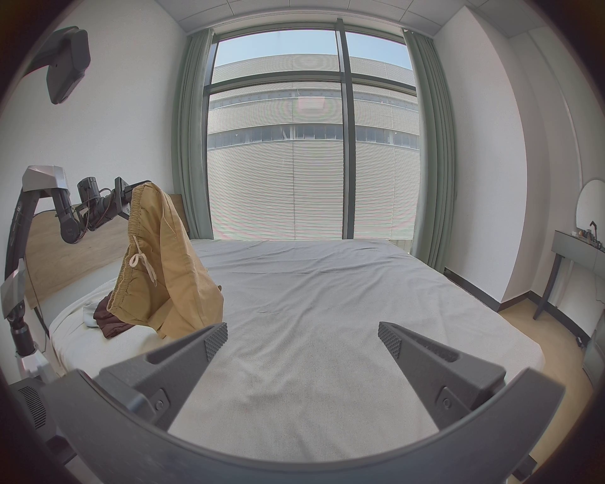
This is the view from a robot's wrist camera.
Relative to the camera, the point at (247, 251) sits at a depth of 1165 millimetres.
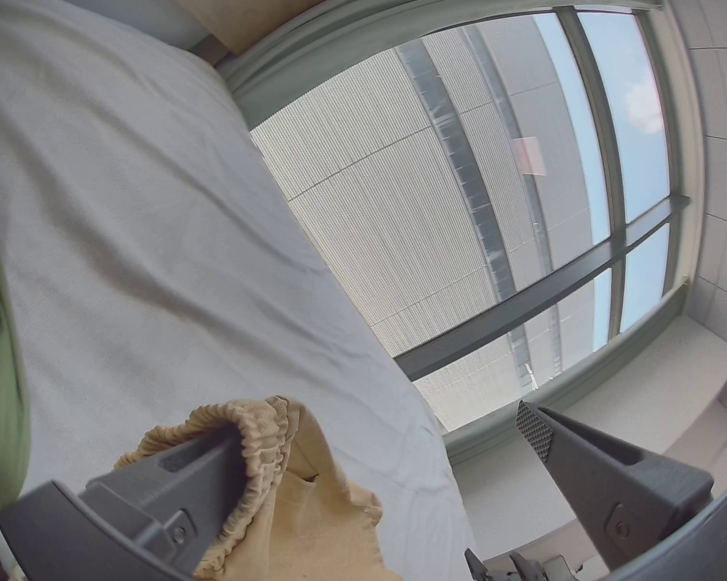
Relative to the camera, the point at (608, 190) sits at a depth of 1043 millimetres.
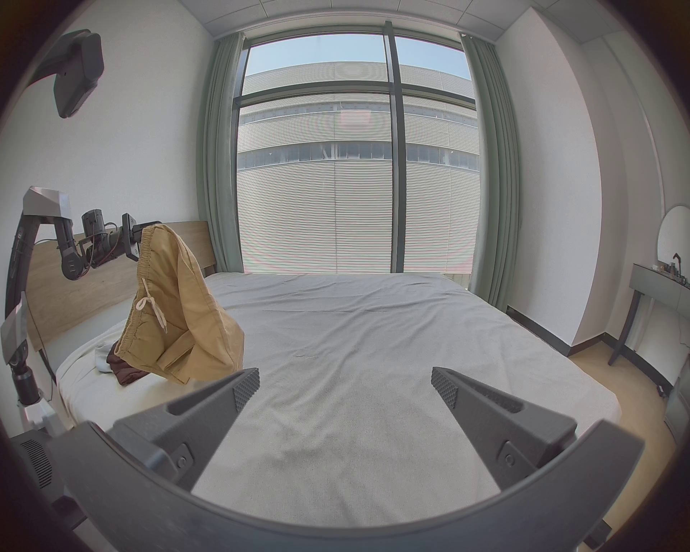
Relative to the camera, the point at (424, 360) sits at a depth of 494 millimetres.
